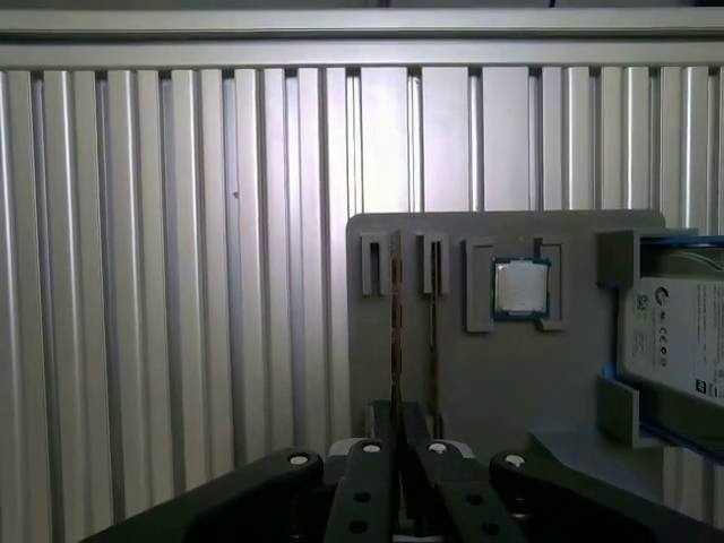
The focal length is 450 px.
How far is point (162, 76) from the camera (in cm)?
28.5
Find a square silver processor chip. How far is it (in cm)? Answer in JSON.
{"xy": [522, 279], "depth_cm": 27.0}
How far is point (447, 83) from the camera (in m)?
0.284
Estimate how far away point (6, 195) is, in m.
0.279
